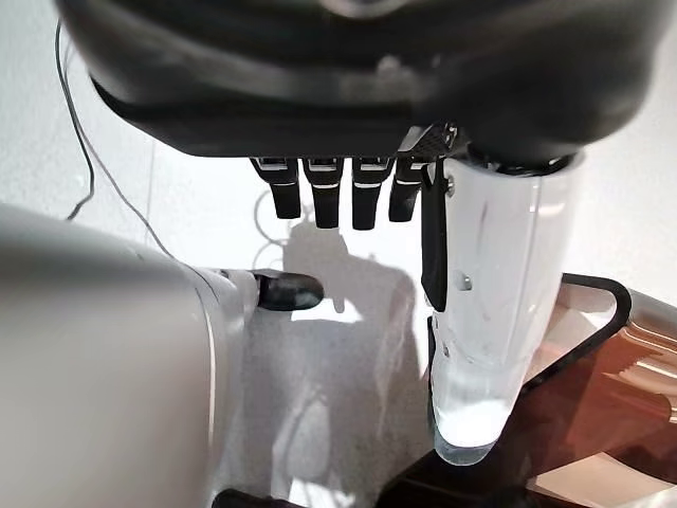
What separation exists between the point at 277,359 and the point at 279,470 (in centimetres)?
16.4

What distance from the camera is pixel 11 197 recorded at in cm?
53.2

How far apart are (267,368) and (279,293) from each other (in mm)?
127

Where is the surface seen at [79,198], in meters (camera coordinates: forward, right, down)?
(0.536, -0.419, -0.081)

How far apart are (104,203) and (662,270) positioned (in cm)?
97.0

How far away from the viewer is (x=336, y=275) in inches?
22.13

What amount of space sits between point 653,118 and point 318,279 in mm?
707

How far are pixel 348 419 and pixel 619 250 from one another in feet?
1.86

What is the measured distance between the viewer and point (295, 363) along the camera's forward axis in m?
0.54

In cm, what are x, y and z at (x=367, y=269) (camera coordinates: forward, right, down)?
(56.9, 3.4, 3.3)

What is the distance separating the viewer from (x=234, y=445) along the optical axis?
51.7 cm

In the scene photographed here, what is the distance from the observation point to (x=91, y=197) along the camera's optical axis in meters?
0.54

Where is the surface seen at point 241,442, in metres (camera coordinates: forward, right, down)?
(0.519, -0.160, 0.292)

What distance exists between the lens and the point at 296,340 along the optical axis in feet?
1.78

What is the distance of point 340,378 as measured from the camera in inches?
21.45

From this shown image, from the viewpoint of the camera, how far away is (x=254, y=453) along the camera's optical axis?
519 millimetres

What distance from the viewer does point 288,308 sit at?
0.52 meters

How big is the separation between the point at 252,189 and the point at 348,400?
0.37 metres
